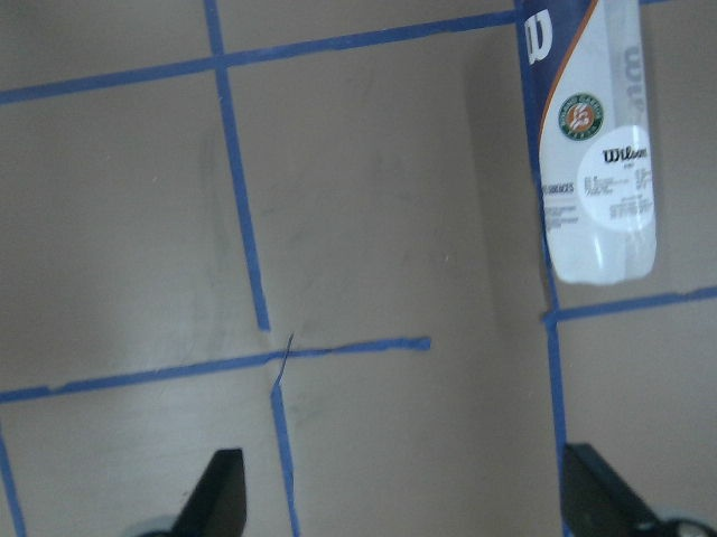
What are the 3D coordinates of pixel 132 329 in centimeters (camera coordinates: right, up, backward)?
(-18.9, -4.9, -43.3)

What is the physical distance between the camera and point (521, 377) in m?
0.443

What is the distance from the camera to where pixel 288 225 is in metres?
0.422

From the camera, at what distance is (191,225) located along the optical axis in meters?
0.422

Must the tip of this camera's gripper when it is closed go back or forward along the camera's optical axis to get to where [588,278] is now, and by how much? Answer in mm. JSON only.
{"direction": "forward", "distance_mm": 216}

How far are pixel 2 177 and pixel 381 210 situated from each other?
1.000 ft

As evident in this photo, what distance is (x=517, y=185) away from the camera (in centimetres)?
42.1

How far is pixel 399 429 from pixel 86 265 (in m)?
0.294

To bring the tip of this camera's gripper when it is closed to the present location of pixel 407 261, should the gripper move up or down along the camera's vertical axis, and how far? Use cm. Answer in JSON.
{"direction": "up", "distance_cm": 6.5}

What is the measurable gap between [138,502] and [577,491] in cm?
43.3

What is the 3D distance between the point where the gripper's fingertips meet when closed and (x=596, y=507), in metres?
0.058

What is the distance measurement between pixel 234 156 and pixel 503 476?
35.5 centimetres

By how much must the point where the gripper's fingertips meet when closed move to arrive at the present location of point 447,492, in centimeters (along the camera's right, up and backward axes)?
(6.5, -13.8, -29.6)

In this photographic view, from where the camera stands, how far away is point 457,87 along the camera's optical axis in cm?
40.9

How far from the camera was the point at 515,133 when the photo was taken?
1.363 ft

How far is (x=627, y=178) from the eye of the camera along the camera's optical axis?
1.154ft

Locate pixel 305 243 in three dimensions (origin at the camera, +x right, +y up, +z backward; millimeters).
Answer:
(-45, 22, -425)

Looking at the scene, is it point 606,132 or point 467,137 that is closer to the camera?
point 606,132

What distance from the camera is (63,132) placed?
41.0cm

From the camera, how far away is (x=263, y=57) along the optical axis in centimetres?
40.4

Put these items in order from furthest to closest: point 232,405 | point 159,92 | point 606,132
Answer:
1. point 232,405
2. point 159,92
3. point 606,132

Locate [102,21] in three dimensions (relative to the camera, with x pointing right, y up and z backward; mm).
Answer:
(-198, 192, -399)

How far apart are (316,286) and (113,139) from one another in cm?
19.9

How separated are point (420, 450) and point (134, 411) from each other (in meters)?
0.247

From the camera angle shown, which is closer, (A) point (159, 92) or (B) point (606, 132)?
(B) point (606, 132)

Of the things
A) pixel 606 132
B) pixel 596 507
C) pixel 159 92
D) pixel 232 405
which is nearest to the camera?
pixel 596 507
